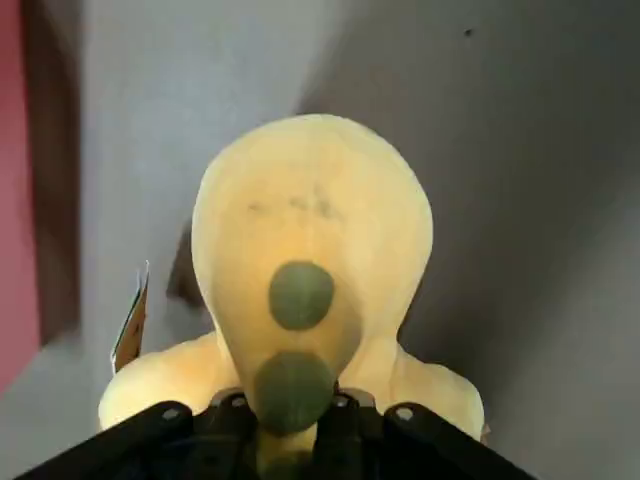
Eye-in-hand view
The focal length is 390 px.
Measured in 3D, the distance from the doll seen at (311, 230) to the point at (236, 92) is 5.6 in.
Between the point at (236, 92) and the doll seen at (311, 230), the nearer to the camera turns out to be the doll seen at (311, 230).
Out of the point at (404, 177) and the point at (442, 103), closest to the camera is the point at (404, 177).
In camera coordinates, the point at (278, 327) has a depth of 4.5 in.
